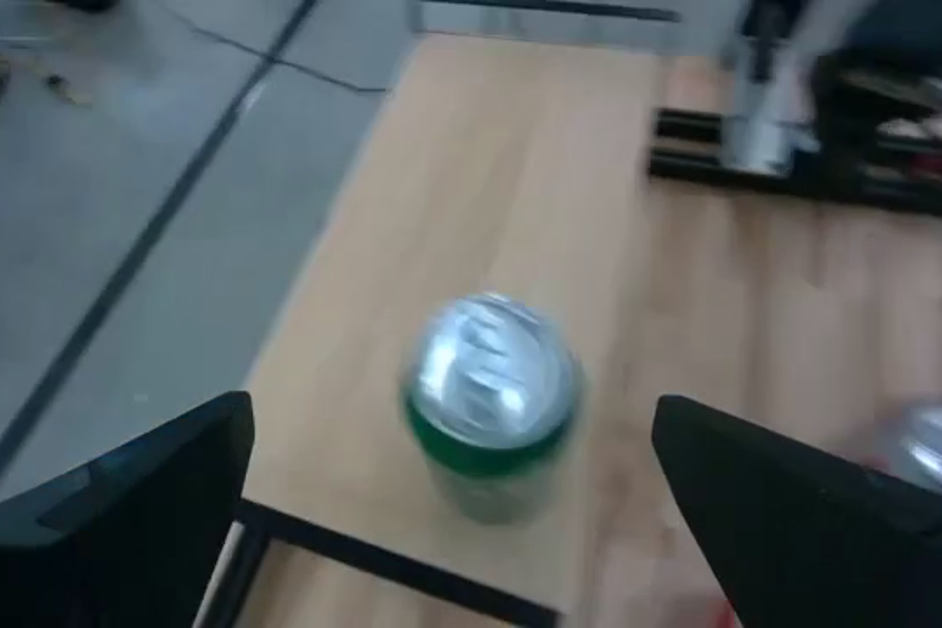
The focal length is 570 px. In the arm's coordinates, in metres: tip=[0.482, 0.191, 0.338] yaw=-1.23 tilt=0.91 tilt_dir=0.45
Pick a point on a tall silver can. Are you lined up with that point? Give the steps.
Tall silver can: pixel (494, 375)
Going straight down, the gripper lands at: (487, 566)
Offset right in the picture ≈ 0.010 m
Offset up in the picture ≈ 0.040 m
Picture right, in the arm's axes = (cos(yaw), sin(yaw)) = (cos(-1.23), sin(-1.23)) = (0.334, -0.942)
Picture up, in the arm's axes = (-sin(yaw), cos(yaw)) = (0.942, 0.334)
Move = offset right × picture right + offset up × picture up = 0.010 × (0.334, -0.942) + 0.040 × (0.942, 0.334) = (0.041, 0.004) m
Goal = tip + move = (0.482, 0.191) + (0.041, 0.004) = (0.523, 0.195) m
Length of the move = √(0.041² + 0.004²) = 0.041 m
Lined up (within 0.02 m)? 0.041 ≥ 0.02, so no
